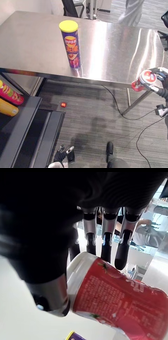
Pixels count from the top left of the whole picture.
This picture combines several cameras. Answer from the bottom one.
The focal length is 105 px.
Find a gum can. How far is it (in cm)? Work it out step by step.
Location: (123, 301)
Endpoints: (104, 324), (129, 276)
Apparent size = sqrt((129 - 104)^2 + (324 - 276)^2) = 54 px
Actual size: about 5.1 cm
Distance = focal length * actual size / apparent size = 105 * 5.1 / 54 = 9.9 cm
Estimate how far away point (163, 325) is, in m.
0.087
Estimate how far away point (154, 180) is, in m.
0.061
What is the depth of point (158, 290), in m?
0.102
